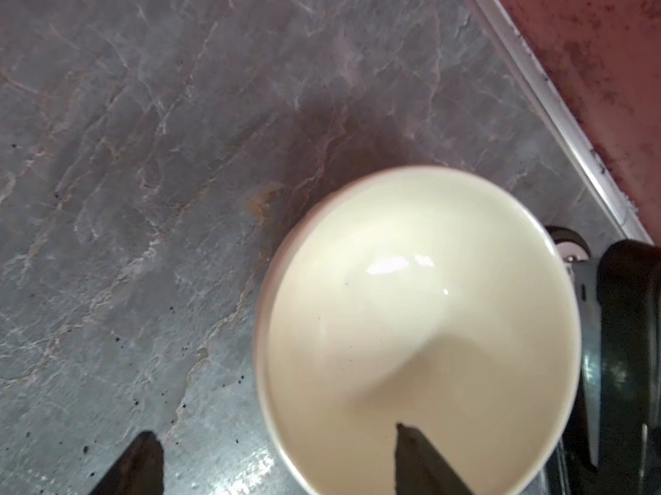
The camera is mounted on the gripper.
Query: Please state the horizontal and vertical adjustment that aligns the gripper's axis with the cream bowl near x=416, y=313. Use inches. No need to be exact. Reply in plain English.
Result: Shift 3 inches right and 1 inch down.
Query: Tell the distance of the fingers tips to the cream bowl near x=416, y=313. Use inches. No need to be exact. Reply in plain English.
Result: Estimated at 4 inches.
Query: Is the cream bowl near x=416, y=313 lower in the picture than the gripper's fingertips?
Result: No.
